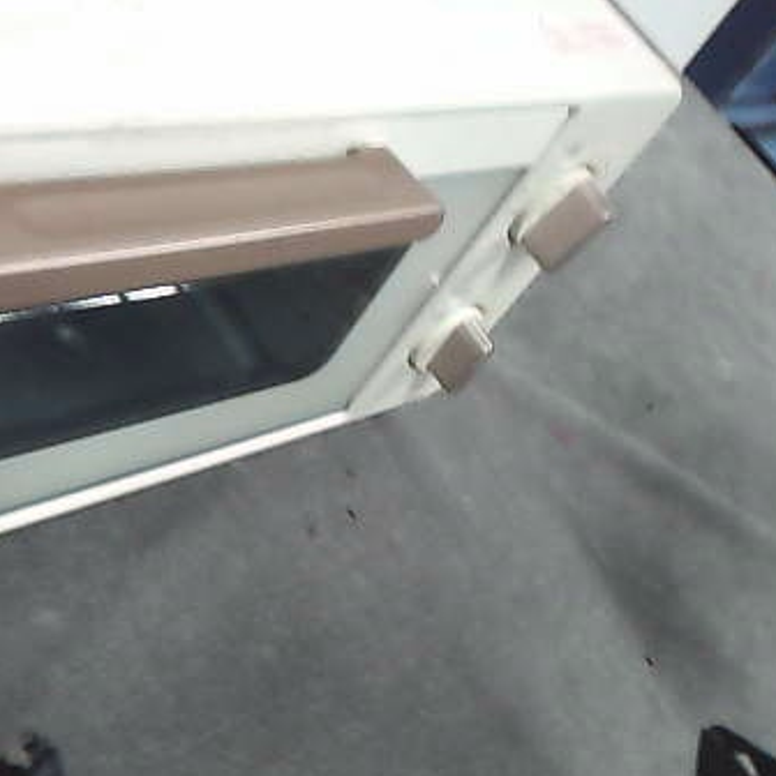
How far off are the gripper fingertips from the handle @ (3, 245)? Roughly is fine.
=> 13 cm.
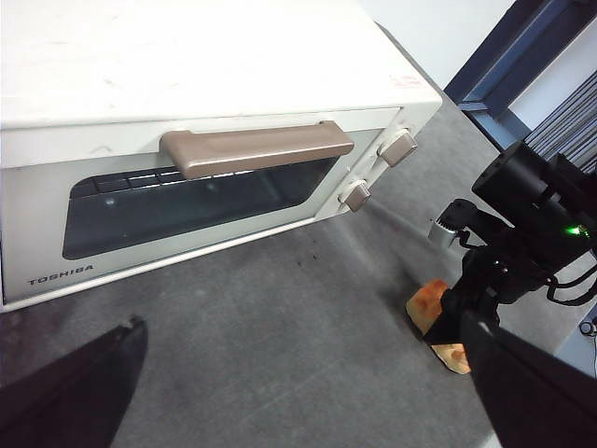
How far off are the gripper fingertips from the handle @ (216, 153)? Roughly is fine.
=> 13 cm.
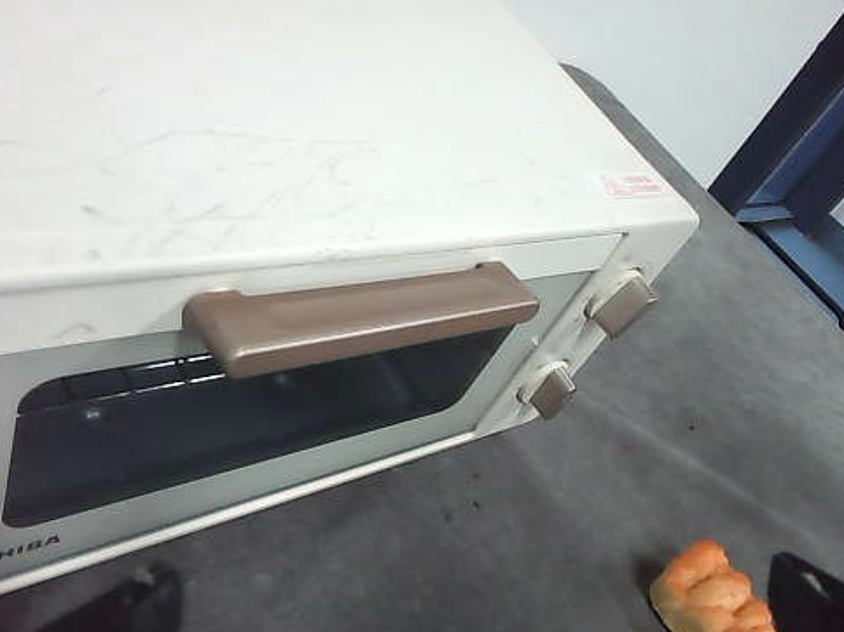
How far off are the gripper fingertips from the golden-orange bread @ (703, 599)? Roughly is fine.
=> 38 cm.
